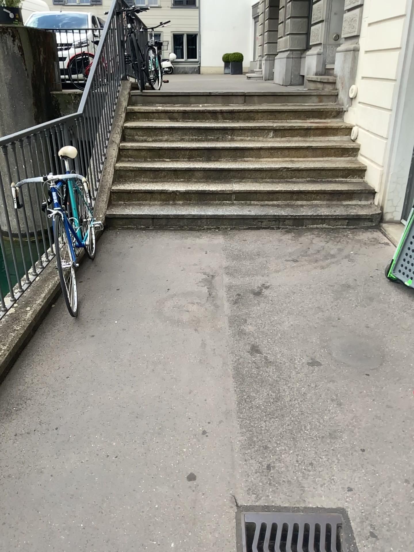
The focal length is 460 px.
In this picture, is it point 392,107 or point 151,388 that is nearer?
point 151,388

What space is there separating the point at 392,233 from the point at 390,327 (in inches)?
68.6

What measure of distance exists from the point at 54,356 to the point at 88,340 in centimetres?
23

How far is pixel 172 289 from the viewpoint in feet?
11.4

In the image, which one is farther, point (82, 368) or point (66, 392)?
point (82, 368)

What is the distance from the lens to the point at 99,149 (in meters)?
4.59

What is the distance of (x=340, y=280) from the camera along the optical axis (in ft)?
11.6

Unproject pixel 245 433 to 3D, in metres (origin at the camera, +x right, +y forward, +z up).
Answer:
(0.18, 2.11, -0.75)

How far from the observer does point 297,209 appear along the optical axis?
490 centimetres

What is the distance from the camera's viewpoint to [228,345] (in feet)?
9.09

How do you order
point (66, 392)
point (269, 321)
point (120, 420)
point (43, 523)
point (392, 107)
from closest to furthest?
point (43, 523) < point (120, 420) < point (66, 392) < point (269, 321) < point (392, 107)

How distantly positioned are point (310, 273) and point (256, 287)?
0.50 meters

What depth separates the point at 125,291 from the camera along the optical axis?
3430 millimetres

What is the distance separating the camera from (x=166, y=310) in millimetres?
3162

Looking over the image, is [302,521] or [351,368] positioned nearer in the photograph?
[302,521]

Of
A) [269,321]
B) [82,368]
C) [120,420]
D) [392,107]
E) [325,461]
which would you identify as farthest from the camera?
[392,107]

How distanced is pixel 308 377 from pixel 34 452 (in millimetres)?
1399

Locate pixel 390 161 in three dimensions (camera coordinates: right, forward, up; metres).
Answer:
(1.80, 4.47, 1.06)

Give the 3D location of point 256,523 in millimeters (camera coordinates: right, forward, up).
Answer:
(192, 1746, -967)

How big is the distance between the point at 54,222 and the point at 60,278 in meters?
0.43

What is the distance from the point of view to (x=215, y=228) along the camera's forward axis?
4672mm

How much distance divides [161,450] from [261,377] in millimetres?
711

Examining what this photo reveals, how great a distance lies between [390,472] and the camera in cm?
190
